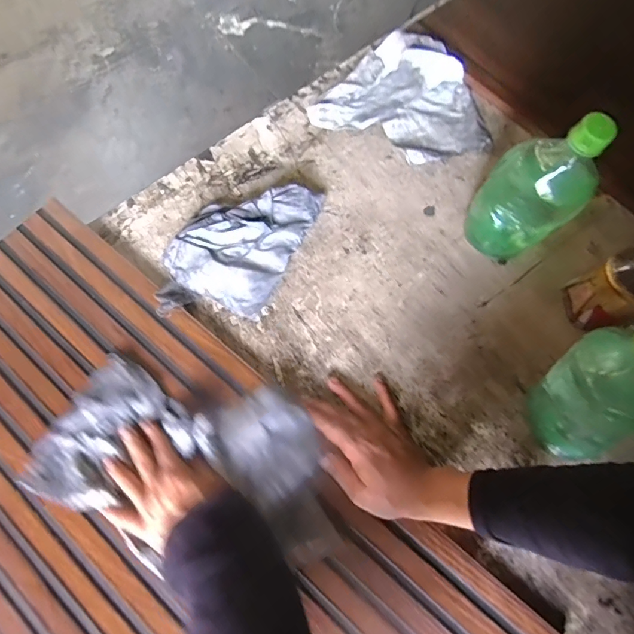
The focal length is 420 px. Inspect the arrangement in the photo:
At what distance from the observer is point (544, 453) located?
451 millimetres

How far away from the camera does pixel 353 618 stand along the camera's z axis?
0.398 m

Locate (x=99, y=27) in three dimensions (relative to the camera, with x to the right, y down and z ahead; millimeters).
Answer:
(-1045, -1393, 2031)

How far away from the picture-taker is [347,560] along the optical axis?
1.337ft

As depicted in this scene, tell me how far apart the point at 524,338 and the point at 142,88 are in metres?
1.947

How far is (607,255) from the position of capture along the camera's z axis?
0.535 meters

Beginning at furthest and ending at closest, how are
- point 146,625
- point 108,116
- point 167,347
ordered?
1. point 108,116
2. point 167,347
3. point 146,625

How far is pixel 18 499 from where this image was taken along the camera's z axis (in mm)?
441

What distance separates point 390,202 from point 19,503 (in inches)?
21.80

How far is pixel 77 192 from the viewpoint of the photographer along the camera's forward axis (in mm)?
1624

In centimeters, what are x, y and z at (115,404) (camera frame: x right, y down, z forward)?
(-21.9, 9.5, 45.9)

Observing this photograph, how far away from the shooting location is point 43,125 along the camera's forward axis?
1820 millimetres

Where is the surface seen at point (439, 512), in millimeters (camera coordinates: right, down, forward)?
(112, 179, 386)

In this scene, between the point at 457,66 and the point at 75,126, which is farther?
the point at 75,126

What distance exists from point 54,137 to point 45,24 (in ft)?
2.500

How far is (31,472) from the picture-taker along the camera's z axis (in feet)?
1.446

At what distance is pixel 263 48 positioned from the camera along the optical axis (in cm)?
189.4

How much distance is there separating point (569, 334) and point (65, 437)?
580 mm

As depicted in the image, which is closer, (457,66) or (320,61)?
(457,66)

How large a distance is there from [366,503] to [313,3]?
226.6cm

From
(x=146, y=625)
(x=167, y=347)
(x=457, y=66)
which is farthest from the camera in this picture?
(x=457, y=66)

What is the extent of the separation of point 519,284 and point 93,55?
2.242 m

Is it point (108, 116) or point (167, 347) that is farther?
point (108, 116)
